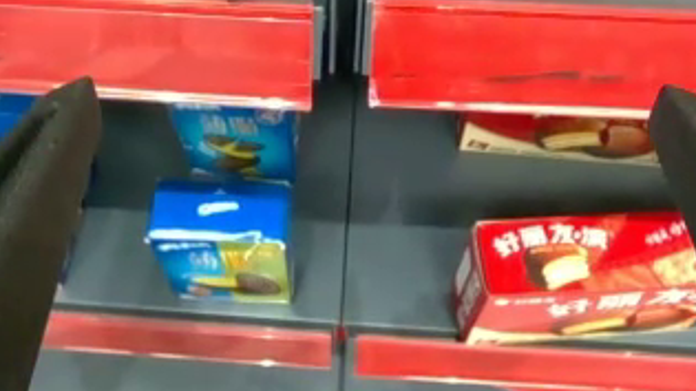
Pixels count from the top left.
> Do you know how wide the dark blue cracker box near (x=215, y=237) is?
Around 9 centimetres
